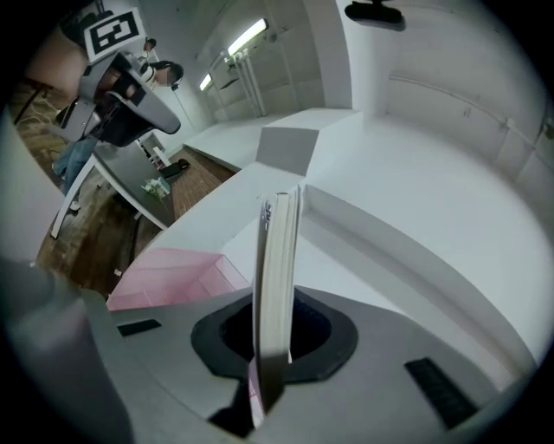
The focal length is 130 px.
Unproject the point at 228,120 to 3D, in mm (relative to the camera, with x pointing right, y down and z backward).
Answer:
(-1647, -3280, -3574)

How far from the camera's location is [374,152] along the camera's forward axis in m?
0.585

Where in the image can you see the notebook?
(279, 260)

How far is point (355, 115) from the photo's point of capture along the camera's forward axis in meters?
0.563

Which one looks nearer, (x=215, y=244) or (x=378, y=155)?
(x=215, y=244)

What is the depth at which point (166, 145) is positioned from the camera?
3786 mm

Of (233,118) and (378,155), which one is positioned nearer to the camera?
(378,155)

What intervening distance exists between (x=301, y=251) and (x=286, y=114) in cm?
237.4

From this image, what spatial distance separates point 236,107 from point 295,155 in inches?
159.54

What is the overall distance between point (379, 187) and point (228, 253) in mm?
630

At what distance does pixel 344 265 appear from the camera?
449 mm

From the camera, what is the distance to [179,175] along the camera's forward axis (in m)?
1.752

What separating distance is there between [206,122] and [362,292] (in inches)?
261.00

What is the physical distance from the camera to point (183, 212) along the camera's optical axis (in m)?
1.037

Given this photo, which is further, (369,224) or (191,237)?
(191,237)

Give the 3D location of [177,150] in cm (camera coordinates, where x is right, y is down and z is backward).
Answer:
(-408.4, -281.7, -415.3)

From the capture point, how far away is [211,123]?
440.7cm

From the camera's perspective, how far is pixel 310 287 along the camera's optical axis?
43.7 cm

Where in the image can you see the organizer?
(174,269)
